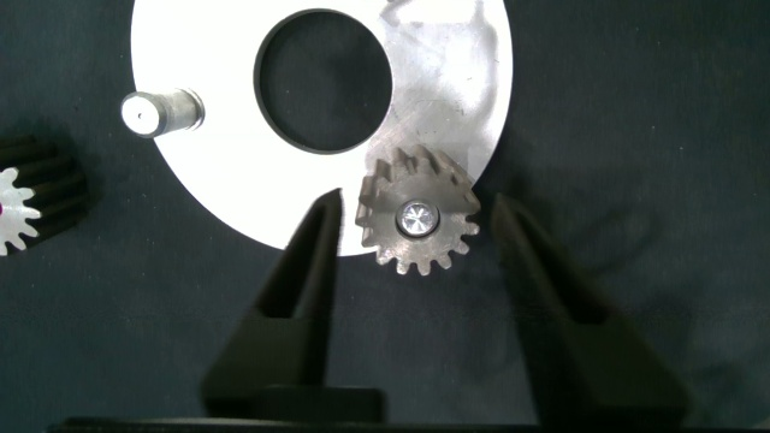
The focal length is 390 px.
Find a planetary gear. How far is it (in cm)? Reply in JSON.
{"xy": [416, 220], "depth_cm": 12.0}
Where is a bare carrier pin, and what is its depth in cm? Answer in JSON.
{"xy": [160, 112], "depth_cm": 12.1}
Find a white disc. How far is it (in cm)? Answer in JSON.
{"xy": [229, 179], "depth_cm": 15.5}
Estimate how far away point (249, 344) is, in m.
0.071
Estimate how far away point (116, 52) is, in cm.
14.3
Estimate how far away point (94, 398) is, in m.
0.200
